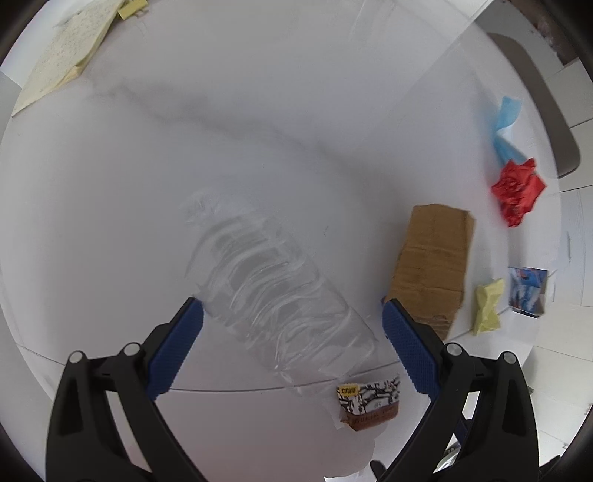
### Taking depth into account, what's the distance between the surface at (230,180) and the surface at (322,280)? A rough figure will do.
The surface at (230,180) and the surface at (322,280) sit about 99 millimeters from each other.

### Depth of the surface at (230,180) from the viewer? A rough figure will do.
The depth at the surface at (230,180) is 159 millimeters.

### Depth to the surface at (280,209), please. A rough figure will do.
The depth of the surface at (280,209) is 162 millimeters.

